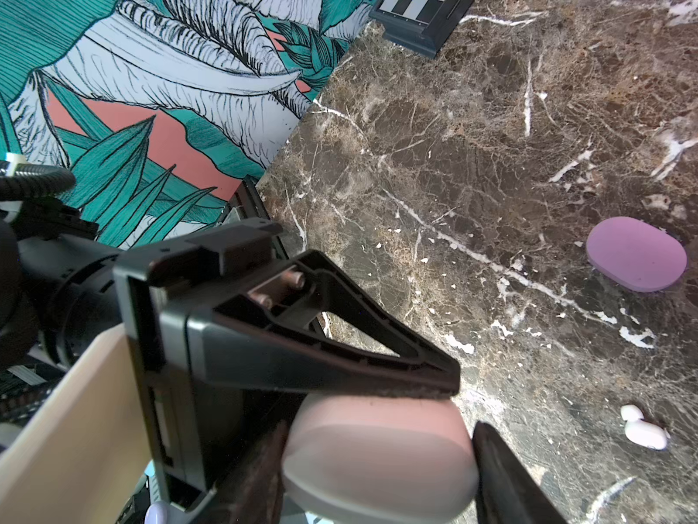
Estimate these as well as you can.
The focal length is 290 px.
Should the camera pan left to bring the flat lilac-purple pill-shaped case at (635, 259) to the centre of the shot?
no
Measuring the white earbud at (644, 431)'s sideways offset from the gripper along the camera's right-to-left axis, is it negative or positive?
negative
